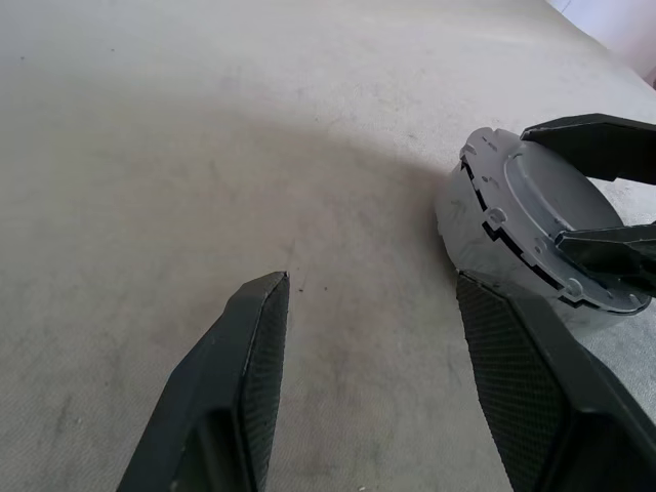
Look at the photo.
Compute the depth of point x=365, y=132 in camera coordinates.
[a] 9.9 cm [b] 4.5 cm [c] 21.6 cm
[c] 21.6 cm

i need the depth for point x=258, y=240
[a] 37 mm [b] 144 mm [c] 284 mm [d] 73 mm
[b] 144 mm

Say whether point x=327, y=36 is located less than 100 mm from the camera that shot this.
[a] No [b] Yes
[a] No

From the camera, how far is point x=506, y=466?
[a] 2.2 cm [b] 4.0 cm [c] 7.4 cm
[c] 7.4 cm

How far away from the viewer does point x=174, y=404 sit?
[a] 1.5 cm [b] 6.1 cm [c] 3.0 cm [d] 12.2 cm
[b] 6.1 cm

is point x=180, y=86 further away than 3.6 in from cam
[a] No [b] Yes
[b] Yes

